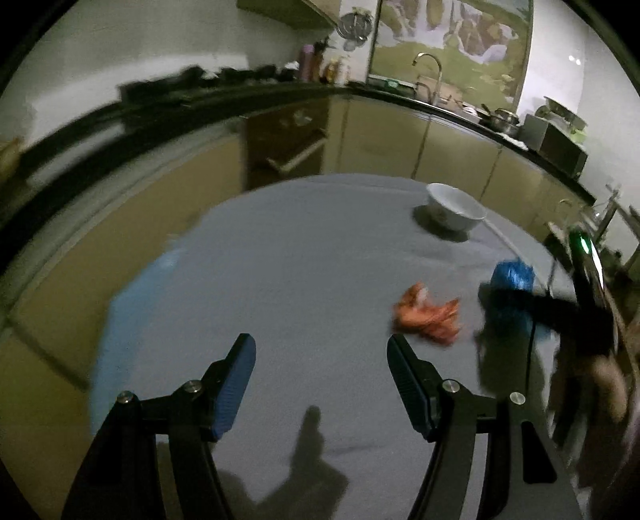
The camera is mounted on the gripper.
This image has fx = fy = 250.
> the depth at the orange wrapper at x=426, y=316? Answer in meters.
0.233 meters, roughly.
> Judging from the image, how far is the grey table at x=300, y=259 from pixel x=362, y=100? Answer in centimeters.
Around 115.5 centimeters, point to point.
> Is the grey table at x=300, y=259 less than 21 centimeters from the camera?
Nope.
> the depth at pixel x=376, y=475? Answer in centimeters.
It's about 14.2 centimeters away.
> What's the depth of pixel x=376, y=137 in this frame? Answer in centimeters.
That's 112.6 centimeters.
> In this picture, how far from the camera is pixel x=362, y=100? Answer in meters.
Approximately 1.012 meters.
